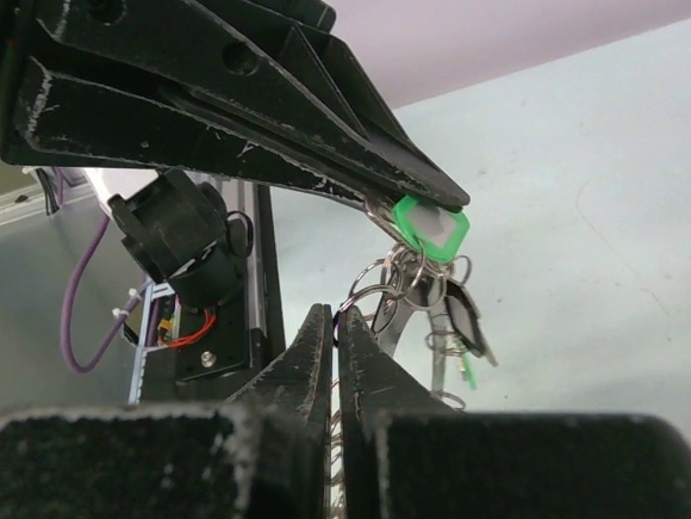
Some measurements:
Query: what depth is the surface at column 135, row 308 at
Measure in cm. No need to be exact. Format: JSON
Result: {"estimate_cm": 56}
Query: I'd like to know which is nearer the camera: the surface at column 125, row 90 or the surface at column 506, row 409. Format: JSON
Result: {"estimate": "surface at column 125, row 90"}
Query: How far is the surface at column 627, row 320 from me, looking through this camera (cm)? No need to be exact. Format: JSON
Result: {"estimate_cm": 41}
Query: Give me the depth of the surface at column 75, row 63. Measure in cm. No need to be exact. Format: JSON
Result: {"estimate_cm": 12}
Query: So which is further, the surface at column 574, row 393 or the surface at column 491, row 98? Format: JSON
Result: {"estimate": "surface at column 491, row 98"}
Query: The surface at column 135, row 308 and the surface at column 627, row 320: distance (cm)? No need to be exact. Format: JSON
Result: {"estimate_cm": 48}
